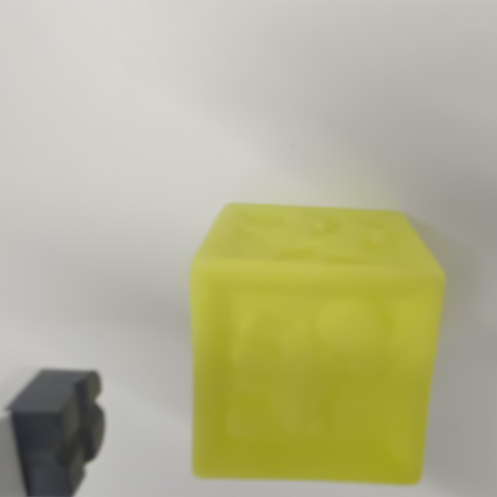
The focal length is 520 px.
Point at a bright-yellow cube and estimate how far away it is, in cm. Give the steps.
Location: (317, 302)
Edge pixels: (193, 339), (435, 347)
Apparent span = √((435 - 193)² + (347 - 339)²) = 242 px
Real span ≈ 5.2 cm
Depth = focal length · real span / apparent span = 520 · 5.2 / 242 = 11.2 cm
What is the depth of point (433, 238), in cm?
15.6
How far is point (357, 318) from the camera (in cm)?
11.2
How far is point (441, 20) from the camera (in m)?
0.14
